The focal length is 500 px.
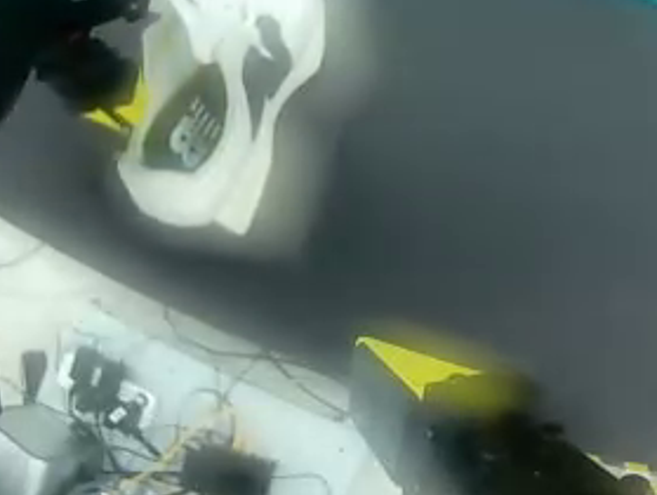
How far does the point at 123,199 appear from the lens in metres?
0.425

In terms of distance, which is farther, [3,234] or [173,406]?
[3,234]

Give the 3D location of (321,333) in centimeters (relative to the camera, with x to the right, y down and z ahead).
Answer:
(-0.4, 6.6, 38.5)

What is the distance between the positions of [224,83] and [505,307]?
266 millimetres

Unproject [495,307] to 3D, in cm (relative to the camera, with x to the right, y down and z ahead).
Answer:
(13.0, 4.8, 36.7)

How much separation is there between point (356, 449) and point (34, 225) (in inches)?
31.91

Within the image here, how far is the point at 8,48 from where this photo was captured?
0.563 feet

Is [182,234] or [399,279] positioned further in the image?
[182,234]

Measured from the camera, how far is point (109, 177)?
1.409 feet

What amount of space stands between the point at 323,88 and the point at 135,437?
96.1cm

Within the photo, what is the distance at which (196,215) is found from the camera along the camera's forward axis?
0.334m

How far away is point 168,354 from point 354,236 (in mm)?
824

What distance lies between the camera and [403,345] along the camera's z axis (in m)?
0.375

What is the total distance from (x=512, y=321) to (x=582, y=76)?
0.207 metres

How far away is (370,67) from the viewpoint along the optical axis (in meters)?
0.402

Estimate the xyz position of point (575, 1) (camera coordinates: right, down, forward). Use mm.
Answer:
(245, -203, 378)

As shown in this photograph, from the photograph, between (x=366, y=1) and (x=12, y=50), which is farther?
(x=366, y=1)

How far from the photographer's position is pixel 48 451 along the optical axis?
910 mm

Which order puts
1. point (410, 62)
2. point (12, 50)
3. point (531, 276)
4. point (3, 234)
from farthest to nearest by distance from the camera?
point (3, 234)
point (410, 62)
point (531, 276)
point (12, 50)

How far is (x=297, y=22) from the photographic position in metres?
0.373

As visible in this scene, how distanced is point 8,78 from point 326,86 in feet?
0.908

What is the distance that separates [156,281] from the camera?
41.0 centimetres

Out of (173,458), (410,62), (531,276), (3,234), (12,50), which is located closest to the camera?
(12,50)
